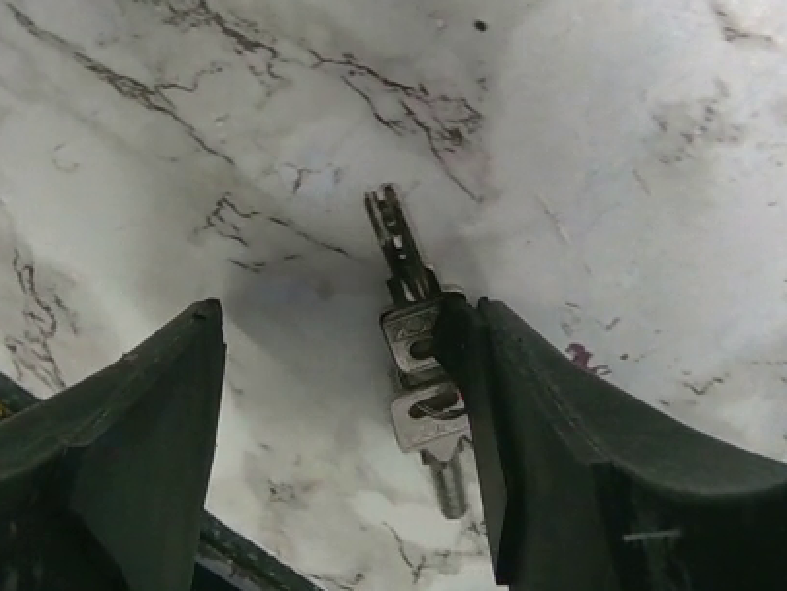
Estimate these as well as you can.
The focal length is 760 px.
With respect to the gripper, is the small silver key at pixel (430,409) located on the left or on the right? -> Right for the small silver key at pixel (430,409).
